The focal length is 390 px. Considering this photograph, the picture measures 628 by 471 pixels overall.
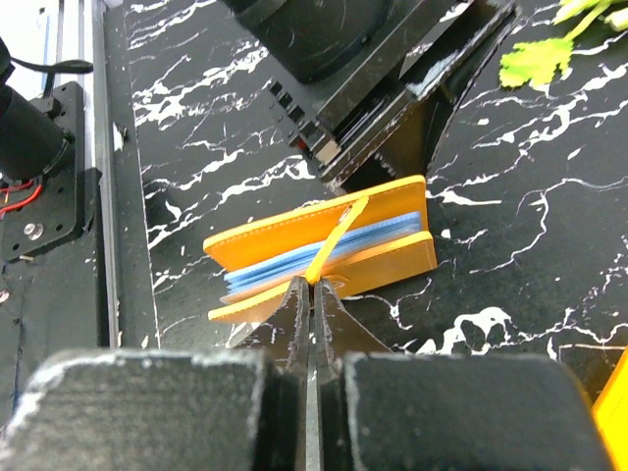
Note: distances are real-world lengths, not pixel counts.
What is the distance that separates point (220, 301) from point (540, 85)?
0.264 metres

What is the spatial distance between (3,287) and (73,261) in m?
0.062

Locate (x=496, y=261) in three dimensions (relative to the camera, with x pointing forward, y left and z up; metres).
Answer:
(0.219, -0.102, -0.012)

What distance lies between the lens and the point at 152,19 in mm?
433

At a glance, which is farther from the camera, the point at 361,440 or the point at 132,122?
the point at 132,122

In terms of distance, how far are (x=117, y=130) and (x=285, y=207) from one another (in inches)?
8.00

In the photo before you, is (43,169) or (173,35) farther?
(173,35)

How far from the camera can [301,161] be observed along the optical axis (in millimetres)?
288

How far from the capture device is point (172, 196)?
0.994 feet

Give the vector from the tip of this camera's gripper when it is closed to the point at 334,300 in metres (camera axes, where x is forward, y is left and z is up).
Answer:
(-0.033, -0.007, 0.001)

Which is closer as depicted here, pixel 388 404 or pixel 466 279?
pixel 388 404

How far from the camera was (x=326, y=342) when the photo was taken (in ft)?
0.281

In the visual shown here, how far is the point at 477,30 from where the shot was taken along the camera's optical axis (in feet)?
0.471

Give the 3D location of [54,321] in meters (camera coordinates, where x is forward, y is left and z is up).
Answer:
(0.274, 0.190, -0.059)

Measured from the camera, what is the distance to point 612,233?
210mm

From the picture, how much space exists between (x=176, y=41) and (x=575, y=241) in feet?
1.333

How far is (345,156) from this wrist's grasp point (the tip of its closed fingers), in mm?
54

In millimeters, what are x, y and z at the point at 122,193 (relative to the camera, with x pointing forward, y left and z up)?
(320, 164, 38)

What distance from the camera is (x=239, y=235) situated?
166 millimetres

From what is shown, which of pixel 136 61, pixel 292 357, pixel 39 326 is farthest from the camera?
pixel 136 61

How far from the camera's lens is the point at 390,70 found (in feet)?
0.483

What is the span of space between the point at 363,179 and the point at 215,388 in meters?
0.157

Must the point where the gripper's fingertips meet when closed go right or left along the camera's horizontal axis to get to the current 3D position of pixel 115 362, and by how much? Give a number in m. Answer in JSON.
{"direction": "left", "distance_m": 0.016}

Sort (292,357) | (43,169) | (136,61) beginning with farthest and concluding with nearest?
(136,61), (43,169), (292,357)

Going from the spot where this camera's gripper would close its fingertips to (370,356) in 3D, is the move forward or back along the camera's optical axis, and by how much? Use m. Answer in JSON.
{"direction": "back", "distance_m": 0.115}

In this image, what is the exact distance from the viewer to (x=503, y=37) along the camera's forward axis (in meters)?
0.148

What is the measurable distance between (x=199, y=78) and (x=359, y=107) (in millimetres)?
259
